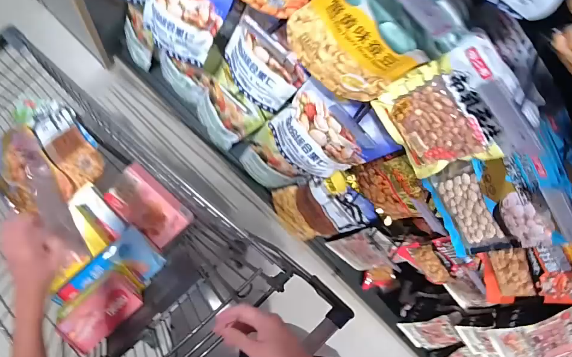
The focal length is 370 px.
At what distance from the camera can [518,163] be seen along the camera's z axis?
44.3 cm

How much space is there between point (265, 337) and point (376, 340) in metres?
1.783

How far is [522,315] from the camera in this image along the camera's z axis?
60.8 centimetres

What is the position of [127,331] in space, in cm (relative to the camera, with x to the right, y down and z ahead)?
(-31.2, 31.7, 65.8)

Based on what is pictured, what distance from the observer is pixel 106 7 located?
3.336ft

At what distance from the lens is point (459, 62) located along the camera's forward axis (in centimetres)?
40.6

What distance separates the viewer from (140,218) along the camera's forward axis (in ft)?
2.793

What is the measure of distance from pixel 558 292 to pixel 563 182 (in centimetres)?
22.9

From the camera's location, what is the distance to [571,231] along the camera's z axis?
359 millimetres

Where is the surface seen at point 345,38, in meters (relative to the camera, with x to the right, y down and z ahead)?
(0.084, -0.185, 0.466)

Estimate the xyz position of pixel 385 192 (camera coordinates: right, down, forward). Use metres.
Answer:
(0.228, 0.032, 0.823)

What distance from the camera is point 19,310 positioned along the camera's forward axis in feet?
1.234

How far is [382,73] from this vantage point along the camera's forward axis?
19.38 inches

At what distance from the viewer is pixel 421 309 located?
120.2 cm

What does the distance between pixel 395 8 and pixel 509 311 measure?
2.071 feet
